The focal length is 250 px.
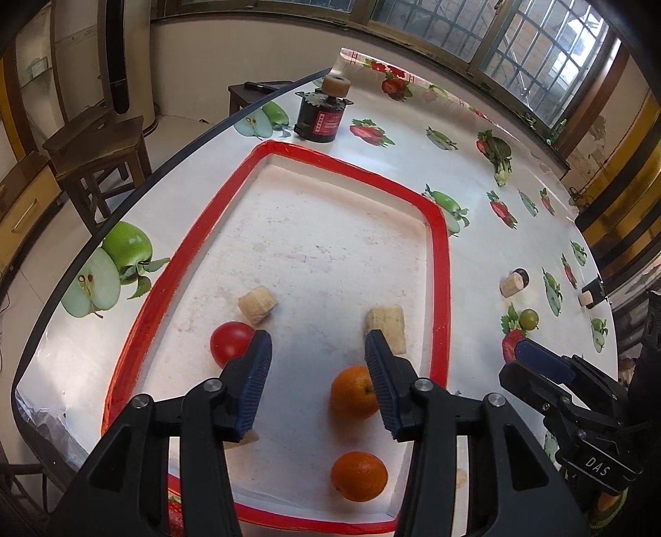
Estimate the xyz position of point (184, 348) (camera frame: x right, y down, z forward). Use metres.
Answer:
(-0.090, 0.053, 0.151)

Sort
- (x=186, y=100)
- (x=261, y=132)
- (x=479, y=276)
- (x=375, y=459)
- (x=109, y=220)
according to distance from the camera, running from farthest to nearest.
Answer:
(x=186, y=100)
(x=261, y=132)
(x=479, y=276)
(x=109, y=220)
(x=375, y=459)

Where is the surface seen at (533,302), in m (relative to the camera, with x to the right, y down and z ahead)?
(0.312, 0.046, 0.266)

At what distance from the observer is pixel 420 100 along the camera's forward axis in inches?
18.22

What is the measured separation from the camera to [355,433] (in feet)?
0.488

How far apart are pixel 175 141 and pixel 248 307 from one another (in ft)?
5.740

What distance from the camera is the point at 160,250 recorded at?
178 millimetres

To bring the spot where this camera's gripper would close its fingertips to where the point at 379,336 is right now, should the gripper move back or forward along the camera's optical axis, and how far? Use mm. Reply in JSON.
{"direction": "back", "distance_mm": 20}

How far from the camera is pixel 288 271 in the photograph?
0.656ft

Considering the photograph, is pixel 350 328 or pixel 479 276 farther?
pixel 479 276

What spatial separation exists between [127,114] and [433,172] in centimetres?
186.2

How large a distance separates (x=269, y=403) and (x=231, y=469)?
0.054m

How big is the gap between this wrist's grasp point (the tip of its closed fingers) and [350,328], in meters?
0.064

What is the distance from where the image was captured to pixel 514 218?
1.192 ft

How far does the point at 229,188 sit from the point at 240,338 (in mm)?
129

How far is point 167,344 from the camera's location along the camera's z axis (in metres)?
0.149

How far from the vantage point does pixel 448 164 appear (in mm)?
381

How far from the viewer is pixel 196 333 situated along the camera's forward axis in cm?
15.8

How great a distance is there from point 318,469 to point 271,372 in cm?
7.6

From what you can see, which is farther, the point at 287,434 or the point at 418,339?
the point at 418,339

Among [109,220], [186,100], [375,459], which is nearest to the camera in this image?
[375,459]

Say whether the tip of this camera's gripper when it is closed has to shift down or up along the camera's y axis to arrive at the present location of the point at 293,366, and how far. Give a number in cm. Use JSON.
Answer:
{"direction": "down", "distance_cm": 3.0}

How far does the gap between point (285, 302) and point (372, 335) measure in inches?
3.49

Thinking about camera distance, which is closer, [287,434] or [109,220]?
[287,434]

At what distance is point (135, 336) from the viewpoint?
12.1cm

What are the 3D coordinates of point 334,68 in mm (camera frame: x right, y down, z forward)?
(40, -466, 448)

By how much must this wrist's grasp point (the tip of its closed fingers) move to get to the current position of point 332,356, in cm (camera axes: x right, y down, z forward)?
(1.1, 2.6, 4.4)
